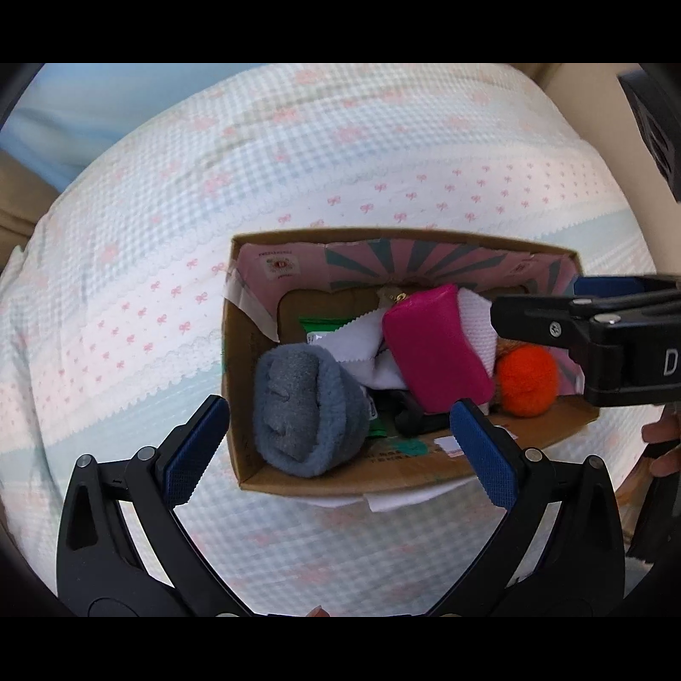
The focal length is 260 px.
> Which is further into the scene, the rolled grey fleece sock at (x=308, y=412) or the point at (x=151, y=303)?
the point at (x=151, y=303)
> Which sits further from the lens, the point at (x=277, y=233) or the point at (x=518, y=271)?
the point at (x=518, y=271)
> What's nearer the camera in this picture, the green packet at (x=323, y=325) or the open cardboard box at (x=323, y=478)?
the open cardboard box
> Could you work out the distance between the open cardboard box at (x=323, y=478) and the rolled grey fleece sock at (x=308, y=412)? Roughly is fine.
around 5cm
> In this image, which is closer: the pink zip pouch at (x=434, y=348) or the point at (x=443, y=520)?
the pink zip pouch at (x=434, y=348)
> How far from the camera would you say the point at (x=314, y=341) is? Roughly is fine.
around 22cm
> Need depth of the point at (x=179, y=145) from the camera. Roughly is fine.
around 32cm
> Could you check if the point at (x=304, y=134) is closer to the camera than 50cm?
yes
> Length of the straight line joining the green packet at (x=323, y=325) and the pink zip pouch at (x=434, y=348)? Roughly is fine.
around 10cm
